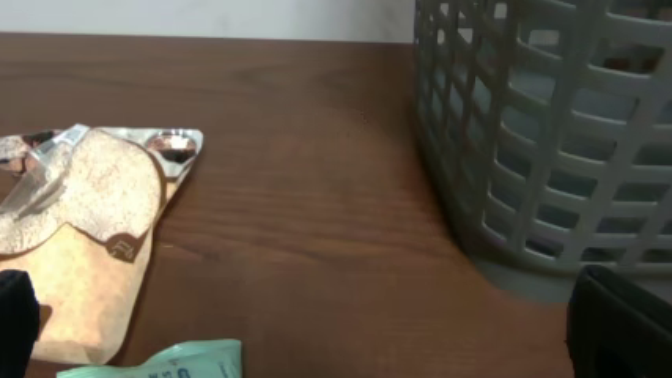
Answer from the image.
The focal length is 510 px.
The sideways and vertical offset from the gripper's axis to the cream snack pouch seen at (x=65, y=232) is 128 millimeters left and 124 millimeters down.
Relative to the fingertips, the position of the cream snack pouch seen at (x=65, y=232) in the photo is higher.
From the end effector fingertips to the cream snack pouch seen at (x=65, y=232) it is 251 millimeters.
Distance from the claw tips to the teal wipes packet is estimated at 157 millimeters.
